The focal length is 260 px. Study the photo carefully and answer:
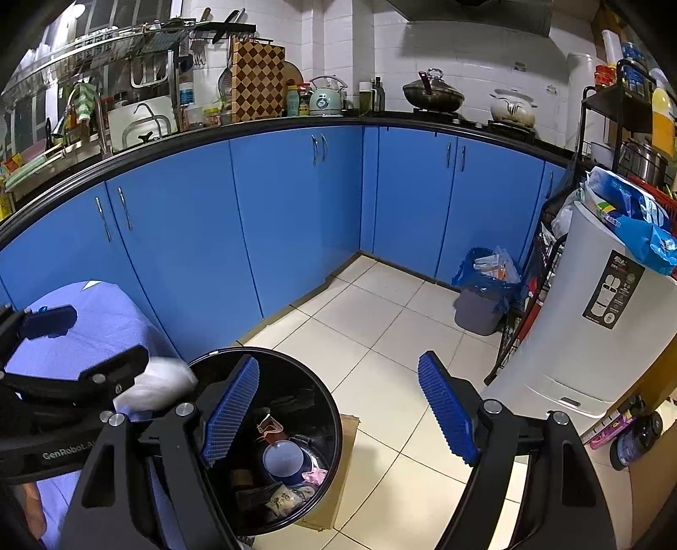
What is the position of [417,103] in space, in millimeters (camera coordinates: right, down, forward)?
(406, -944, 1048)

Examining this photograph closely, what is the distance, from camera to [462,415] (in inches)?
2.75

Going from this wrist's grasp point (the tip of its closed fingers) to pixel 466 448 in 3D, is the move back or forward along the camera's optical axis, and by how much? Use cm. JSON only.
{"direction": "back", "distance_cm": 6.7}

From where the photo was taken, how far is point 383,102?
1.39m

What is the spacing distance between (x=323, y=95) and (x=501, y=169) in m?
0.99

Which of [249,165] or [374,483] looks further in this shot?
[249,165]

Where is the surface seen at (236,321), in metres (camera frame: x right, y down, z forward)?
(-0.382, 0.131, 0.923)

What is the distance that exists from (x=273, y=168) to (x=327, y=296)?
652 mm

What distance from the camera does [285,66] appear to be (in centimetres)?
98.0

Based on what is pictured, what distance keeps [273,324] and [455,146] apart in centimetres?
108.0

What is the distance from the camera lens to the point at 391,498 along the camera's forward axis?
20.67 inches

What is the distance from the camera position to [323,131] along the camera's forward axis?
884mm

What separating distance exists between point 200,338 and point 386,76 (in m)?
1.83

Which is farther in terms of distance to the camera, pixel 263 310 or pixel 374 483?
pixel 263 310

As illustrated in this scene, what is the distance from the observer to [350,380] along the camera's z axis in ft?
2.84

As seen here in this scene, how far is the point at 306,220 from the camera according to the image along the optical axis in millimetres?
1022

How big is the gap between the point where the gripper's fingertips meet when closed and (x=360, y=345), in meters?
0.89

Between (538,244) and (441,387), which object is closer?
(441,387)

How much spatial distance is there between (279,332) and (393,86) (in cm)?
164.3

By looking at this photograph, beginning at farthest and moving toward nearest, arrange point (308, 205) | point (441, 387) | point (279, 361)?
point (308, 205)
point (279, 361)
point (441, 387)

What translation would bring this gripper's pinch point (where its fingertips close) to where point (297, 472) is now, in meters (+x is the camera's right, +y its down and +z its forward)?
(-0.066, 0.262, 0.208)

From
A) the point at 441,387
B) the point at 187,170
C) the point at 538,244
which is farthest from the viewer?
the point at 538,244

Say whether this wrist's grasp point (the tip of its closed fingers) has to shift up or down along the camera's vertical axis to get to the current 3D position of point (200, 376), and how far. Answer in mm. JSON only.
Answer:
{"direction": "down", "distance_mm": 79}

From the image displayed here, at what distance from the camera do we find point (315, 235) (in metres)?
1.11

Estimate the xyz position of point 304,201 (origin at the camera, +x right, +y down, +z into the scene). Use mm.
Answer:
(-130, -333, 970)

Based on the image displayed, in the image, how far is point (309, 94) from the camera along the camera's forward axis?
4.026 feet

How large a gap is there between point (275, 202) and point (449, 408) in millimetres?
891
